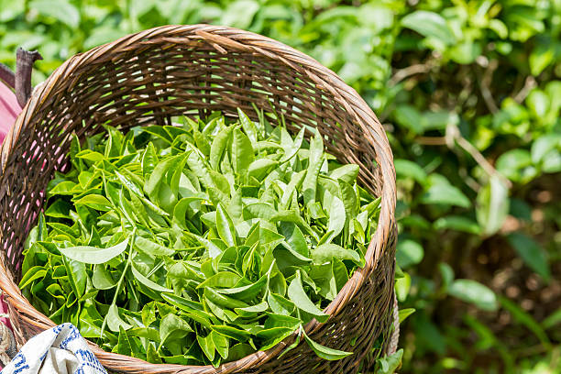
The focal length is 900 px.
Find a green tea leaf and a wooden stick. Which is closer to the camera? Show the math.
Green tea leaf: pixel (93, 253), depth ≈ 80.2 cm
Wooden stick: pixel (24, 73), depth ≈ 94.5 cm
Compare the depths: 80.2 < 94.5
Answer: green tea leaf
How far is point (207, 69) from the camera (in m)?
0.989
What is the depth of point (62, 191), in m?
0.915
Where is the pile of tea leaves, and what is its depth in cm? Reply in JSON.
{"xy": [198, 240], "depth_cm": 84.6}
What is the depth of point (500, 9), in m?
1.317
